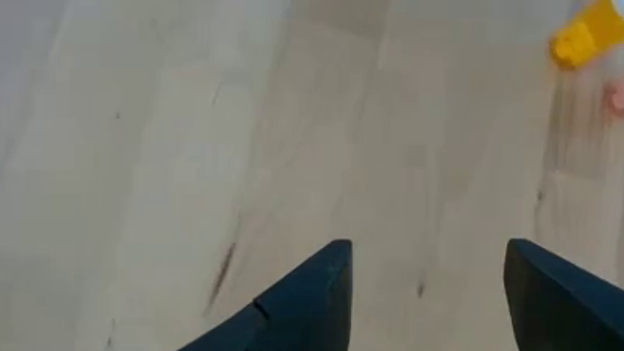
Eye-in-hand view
From where the picture was taken, pixel (301, 139) is about 23.7 centimeters away.
In camera coordinates, pixel (464, 180) has a depth of 24.0 centimeters.
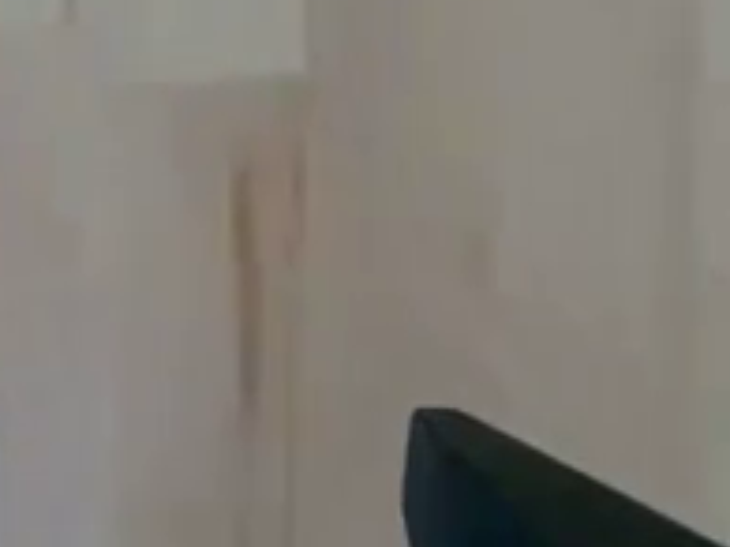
From where the picture was taken, pixel (627, 395) is about 29.8 centimeters away.
In camera coordinates, pixel (204, 226) has a depth of 31.5 centimeters.
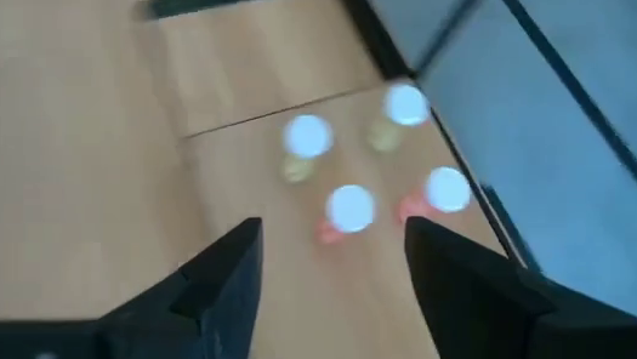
From where the picture was taken, pixel (333, 274) is about 26.5 centimeters away.
In camera coordinates, pixel (569, 262) has a depth of 122.7 centimeters.
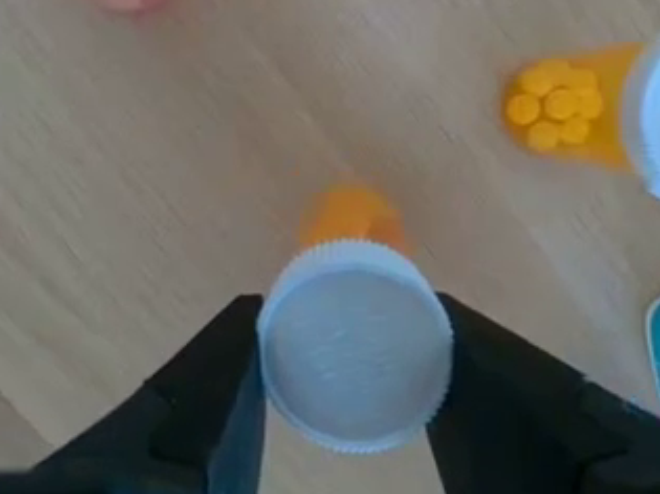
From where the picture was taken, pixel (126, 95) is about 13.9 centimeters away.
In camera coordinates, pixel (480, 225) has a depth of 15.1 centimeters.
